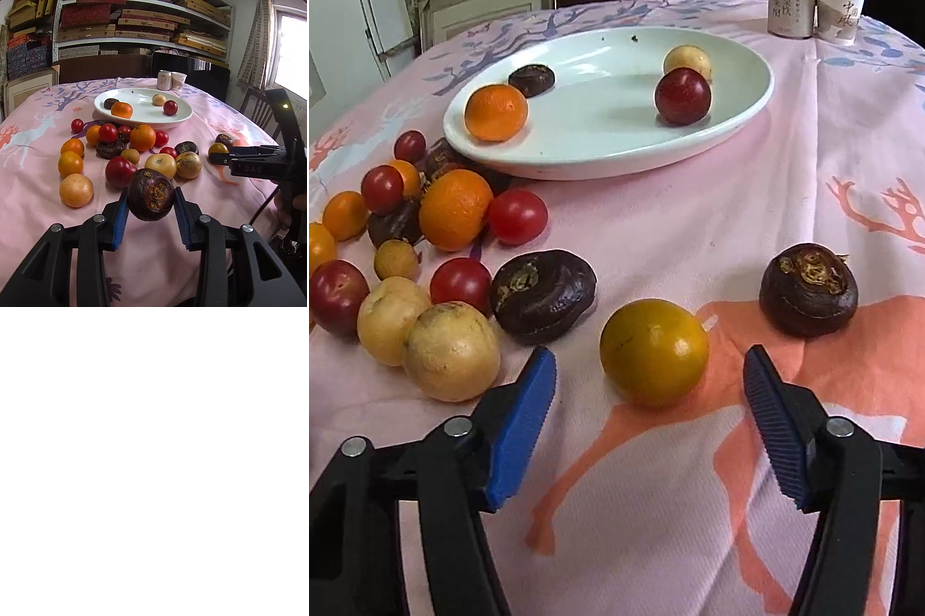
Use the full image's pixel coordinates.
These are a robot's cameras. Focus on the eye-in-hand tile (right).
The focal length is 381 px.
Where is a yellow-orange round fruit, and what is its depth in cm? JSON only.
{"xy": [654, 352], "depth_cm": 11.7}
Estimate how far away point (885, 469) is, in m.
0.061
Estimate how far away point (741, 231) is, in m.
0.185
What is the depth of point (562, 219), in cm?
20.9
